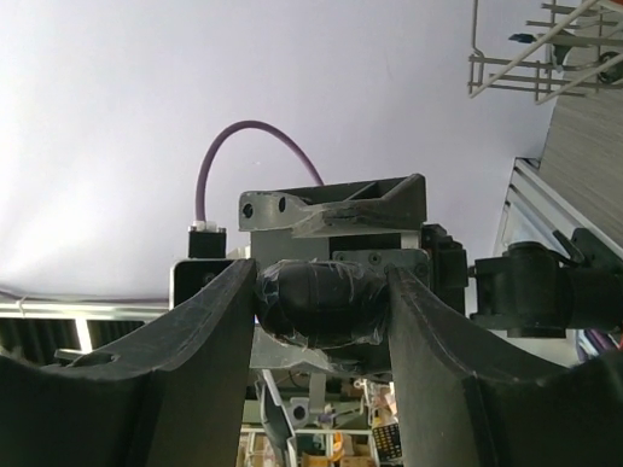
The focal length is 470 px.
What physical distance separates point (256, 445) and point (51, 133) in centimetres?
399.3

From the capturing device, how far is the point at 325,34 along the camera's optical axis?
0.635 m

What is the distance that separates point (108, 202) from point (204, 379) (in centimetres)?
74.2

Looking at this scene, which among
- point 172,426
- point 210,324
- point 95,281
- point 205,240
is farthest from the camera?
point 95,281

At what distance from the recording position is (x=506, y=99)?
67.1cm

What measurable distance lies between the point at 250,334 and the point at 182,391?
0.059m

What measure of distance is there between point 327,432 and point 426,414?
442.7 centimetres

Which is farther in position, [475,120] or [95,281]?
[95,281]

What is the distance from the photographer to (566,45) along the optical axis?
0.444 metres

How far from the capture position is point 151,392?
62mm

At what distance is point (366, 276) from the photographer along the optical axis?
0.466 ft

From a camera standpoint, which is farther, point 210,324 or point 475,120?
point 475,120

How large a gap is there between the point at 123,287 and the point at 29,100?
0.336 m

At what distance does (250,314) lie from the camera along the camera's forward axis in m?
0.135

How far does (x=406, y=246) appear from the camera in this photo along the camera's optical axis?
0.233m

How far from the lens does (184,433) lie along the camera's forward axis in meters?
0.076

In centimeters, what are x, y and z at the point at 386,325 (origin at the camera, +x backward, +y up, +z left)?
(-14.3, -2.8, -2.3)

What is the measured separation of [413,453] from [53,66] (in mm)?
727

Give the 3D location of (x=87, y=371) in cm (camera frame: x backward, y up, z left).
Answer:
(-6.6, -1.9, 3.0)

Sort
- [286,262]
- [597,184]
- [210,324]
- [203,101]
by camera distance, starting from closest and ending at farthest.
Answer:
[210,324], [286,262], [597,184], [203,101]

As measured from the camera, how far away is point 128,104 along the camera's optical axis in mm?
683

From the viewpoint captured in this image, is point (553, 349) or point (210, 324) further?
point (553, 349)

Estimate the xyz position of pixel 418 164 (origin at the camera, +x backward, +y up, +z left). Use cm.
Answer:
(-72.5, 10.7, -16.6)
